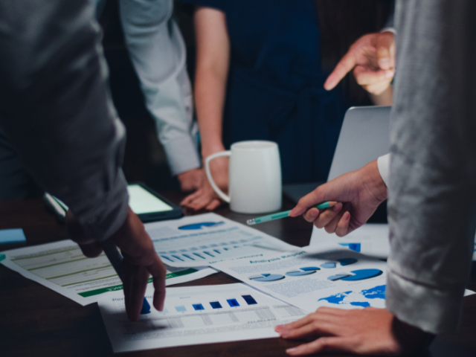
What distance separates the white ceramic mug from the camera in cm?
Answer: 112.9
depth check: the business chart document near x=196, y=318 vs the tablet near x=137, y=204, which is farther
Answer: tablet
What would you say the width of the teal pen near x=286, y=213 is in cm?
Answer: 0.9
